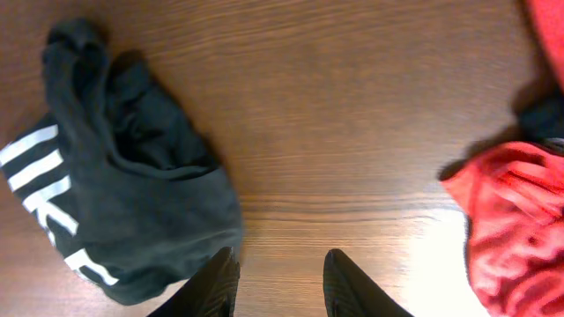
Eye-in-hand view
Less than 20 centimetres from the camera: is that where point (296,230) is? no
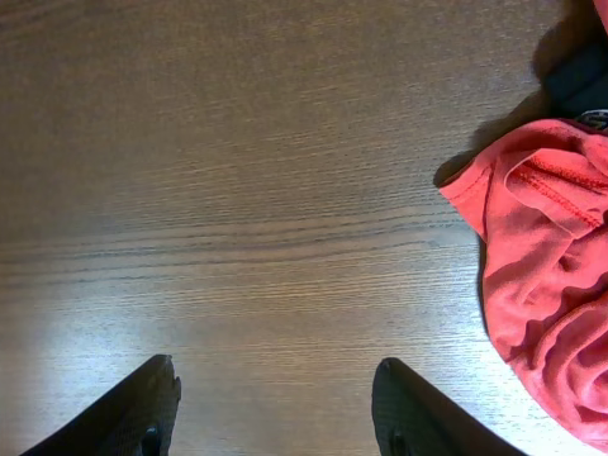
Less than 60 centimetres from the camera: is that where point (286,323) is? yes
